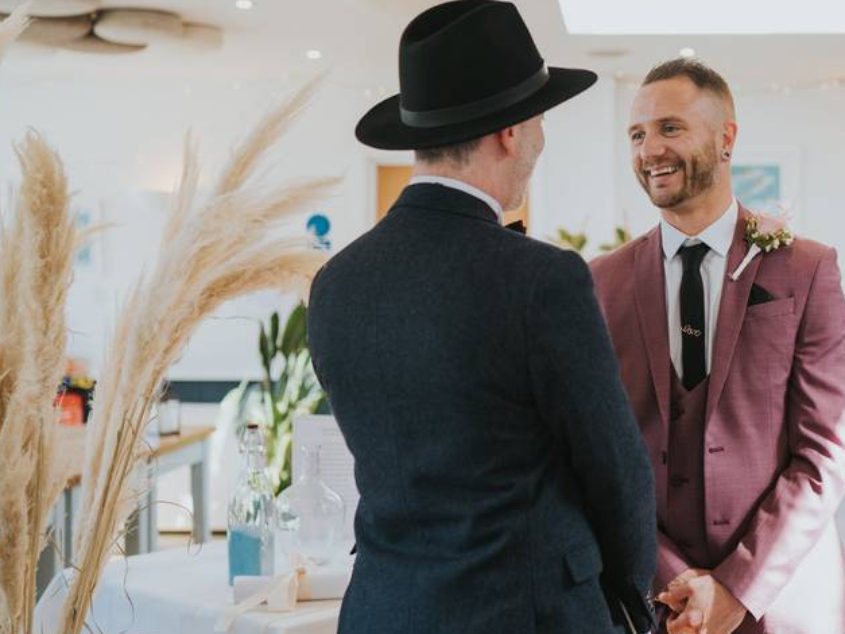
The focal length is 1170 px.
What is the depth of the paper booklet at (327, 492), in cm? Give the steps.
Edges: (322, 414), (326, 552)
True size ≈ 30.7 cm
Size in the image = √((326 - 322)² + (552 - 414)²) = 138 px
Depth = focal length · true size / size in the image = 1170 · 30.7 / 138 = 260.3 cm
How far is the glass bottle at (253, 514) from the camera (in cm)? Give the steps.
Edges: (251, 423), (251, 576)
True size ≈ 31.6 cm
Size in the image = 576 - 423 = 153 px
Depth = focal length · true size / size in the image = 1170 · 31.6 / 153 = 241.6 cm
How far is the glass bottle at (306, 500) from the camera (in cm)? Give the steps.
Edges: (311, 447), (310, 567)
True size ≈ 24.9 cm
Size in the image = √((311 - 310)² + (567 - 447)²) = 120 px
Depth = focal length · true size / size in the image = 1170 · 24.9 / 120 = 242.8 cm
